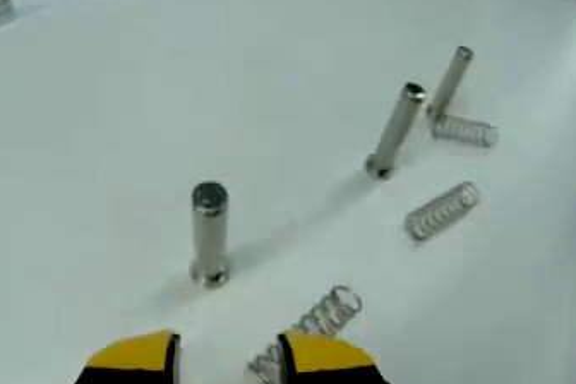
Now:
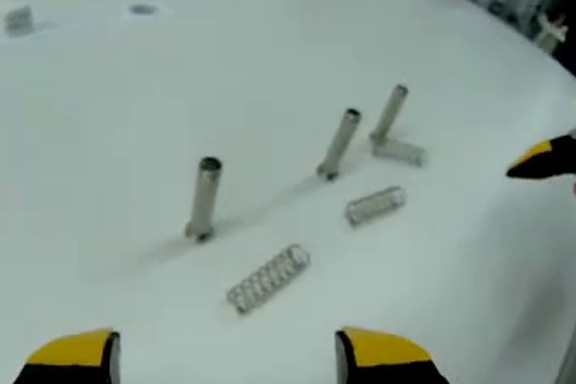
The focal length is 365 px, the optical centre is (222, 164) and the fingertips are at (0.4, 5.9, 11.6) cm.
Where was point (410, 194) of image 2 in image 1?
[481, 190]
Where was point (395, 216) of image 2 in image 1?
[465, 222]
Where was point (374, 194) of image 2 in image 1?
[441, 196]
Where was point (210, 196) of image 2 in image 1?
[216, 229]
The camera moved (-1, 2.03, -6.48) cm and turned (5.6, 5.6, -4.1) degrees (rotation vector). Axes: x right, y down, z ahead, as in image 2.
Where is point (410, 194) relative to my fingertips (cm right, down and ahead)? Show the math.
In image 1: (481, 190)
Lens distortion: noticeable, but triangulation still works here
With the camera's turn undone = (481, 190) rotated by (-5.6, -5.6, 4.1) degrees = (430, 240)
Shift in y = 240 - 194 = 46 px
Pixels from centre = 240 - 164 = 76 px
Depth = (focal length · move down - pixels from centre · move ahead) / shift = (365 · 2.03 - 76 · (-6.48)) / 46 = (740.95 - (-492.48)) / 46 = 1233.43 / 46 = 26.8 cm
Right of the camera ≈ 15.4 cm
Down from the camera ≈ 2.5 cm
From the fingertips = (right, down, depth) - fingertips = (15.4, 2.5, 26.8) - (0.4, 5.9, 11.6) = (15.0, -3.4, 15.2) cm
Is that point where the fingertips would close? no
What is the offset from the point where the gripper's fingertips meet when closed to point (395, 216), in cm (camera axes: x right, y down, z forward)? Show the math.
In image 1: (465, 222)
Lens distortion: too large to triangulate
Estimated depth ≈ 24.5 cm
Right of the camera ≈ 12.7 cm
Down from the camera ≈ 3.9 cm
From the fingertips = (right, down, depth) - fingertips = (12.7, 3.9, 24.5) - (0.4, 5.9, 11.6) = (12.3, -2.0, 12.9) cm
Is that point where the fingertips would close? no
